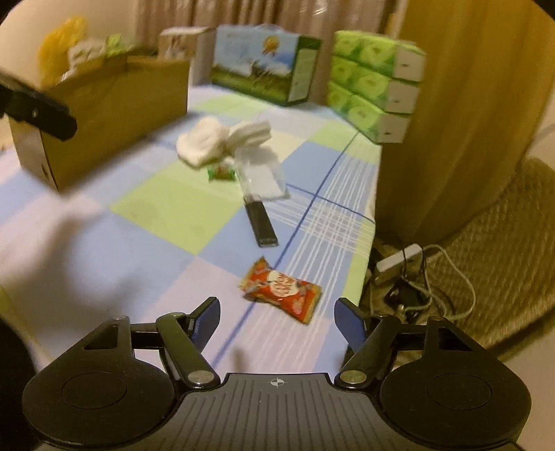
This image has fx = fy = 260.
pixel <70, 330> observed depth: 0.166m
pixel <70, 330> to pixel <490, 284> dist: 0.759m
more distant of pixel <490, 284> / pixel <248, 187>: pixel <490, 284>
camera distance difference pixel <378, 338> vs pixel <420, 395>: 0.030m
